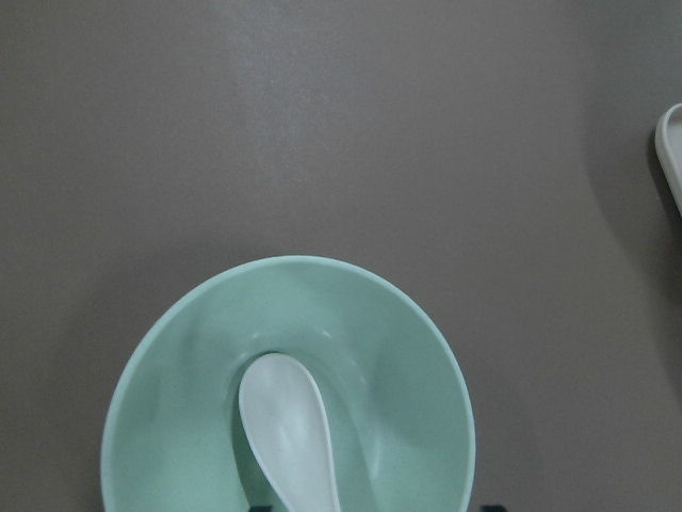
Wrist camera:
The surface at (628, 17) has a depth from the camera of 37.9 centimeters.
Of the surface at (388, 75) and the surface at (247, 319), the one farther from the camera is the surface at (388, 75).
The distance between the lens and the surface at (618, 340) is 29.5 centimeters.
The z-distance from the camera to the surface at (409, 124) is 29.1 centimeters.
